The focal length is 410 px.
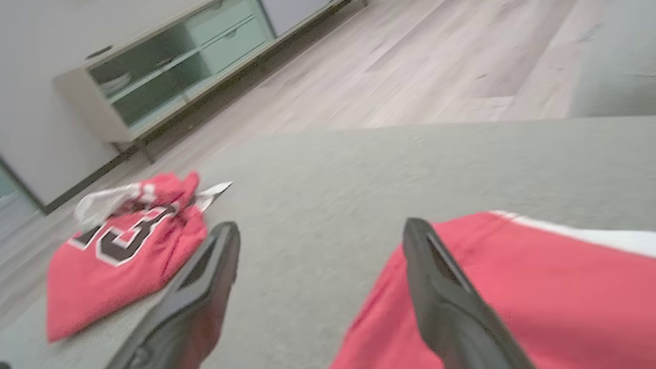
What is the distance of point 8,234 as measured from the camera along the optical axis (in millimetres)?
1904

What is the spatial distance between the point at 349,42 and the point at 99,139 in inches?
55.10

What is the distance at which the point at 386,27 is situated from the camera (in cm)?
224.0

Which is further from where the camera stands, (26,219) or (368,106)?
(26,219)

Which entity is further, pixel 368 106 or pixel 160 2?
pixel 160 2

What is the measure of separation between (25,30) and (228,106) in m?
0.95

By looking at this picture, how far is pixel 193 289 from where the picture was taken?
8.2 cm

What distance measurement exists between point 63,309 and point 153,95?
6.132 feet

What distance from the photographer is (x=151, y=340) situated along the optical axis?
0.07m

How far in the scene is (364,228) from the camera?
282 millimetres

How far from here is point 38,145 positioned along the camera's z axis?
184.1cm

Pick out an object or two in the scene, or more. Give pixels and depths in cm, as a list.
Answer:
- red garment (615, 333): 11.8 cm
- jersey (124, 260): 33.9 cm

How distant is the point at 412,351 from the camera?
0.441 ft

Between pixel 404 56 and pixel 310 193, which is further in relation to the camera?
pixel 404 56

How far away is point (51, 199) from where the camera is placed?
1.90m

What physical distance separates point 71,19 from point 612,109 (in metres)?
2.21

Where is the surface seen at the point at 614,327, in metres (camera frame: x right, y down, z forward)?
(0.084, 0.042, 0.119)

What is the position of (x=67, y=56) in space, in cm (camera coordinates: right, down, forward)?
(-122.8, -60.6, 189.7)
